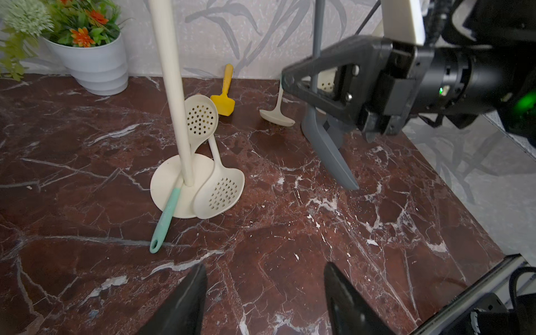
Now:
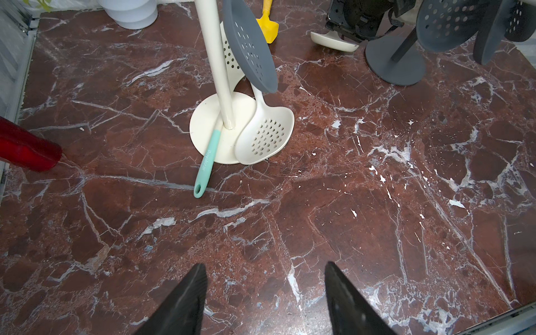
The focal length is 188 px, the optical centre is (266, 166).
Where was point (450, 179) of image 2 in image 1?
[366, 223]
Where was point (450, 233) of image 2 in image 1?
[369, 267]
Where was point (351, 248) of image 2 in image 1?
[295, 289]
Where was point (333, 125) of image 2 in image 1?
[278, 181]
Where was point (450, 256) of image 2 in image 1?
[371, 287]
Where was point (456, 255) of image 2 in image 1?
[375, 286]
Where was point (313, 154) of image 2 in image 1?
[262, 206]
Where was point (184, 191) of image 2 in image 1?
[140, 247]
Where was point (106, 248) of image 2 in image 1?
[39, 320]
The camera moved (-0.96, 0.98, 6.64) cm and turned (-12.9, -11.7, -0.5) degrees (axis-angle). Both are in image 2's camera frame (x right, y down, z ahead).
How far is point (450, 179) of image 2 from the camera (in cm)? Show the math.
Match in image 1: (366, 223)
Lens distortion: small
Without the rotation = (366, 223) rotated by (12.9, 11.7, 0.5) degrees = (415, 185)
Shift in x = 415 - 450 = -35 px
Pixels from centre = 415 - 266 = 149 px
Depth = (focal length * move right - pixels from centre * move ahead) / shift = (188 * (-0.96) - 149 * 6.64) / (-35) = (-180.48 - 989.36) / (-35) = -1169.84 / (-35) = 33.4 cm
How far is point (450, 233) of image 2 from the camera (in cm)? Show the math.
Match in image 1: (369, 267)
Lens distortion: small, but non-square pixels can throw off triangulation
Estimated depth ≈ 31.0 cm
